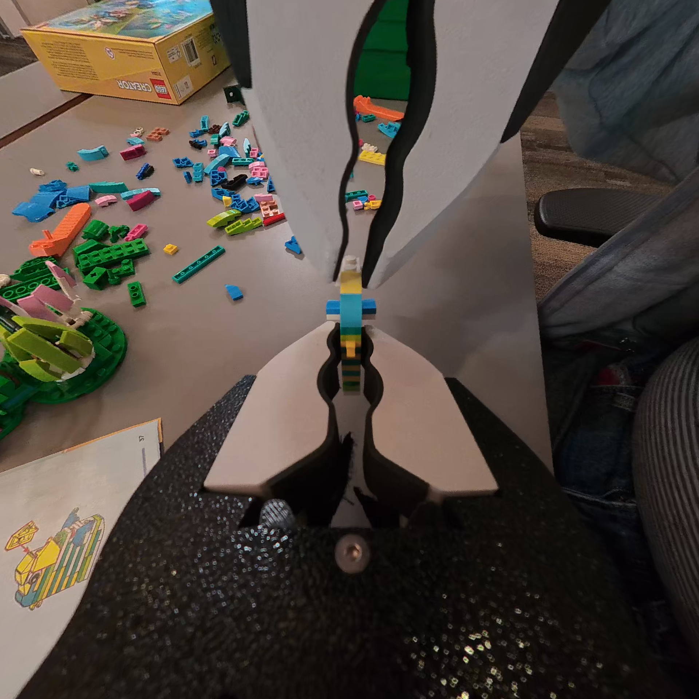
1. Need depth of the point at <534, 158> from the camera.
Around 1.693 metres.
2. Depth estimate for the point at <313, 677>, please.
Around 0.038 metres.
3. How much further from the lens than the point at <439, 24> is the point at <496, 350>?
Around 0.142 metres.
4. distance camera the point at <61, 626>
Around 0.127 metres.
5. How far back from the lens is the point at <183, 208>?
Around 0.282 metres.
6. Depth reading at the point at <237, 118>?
Around 0.369 metres.
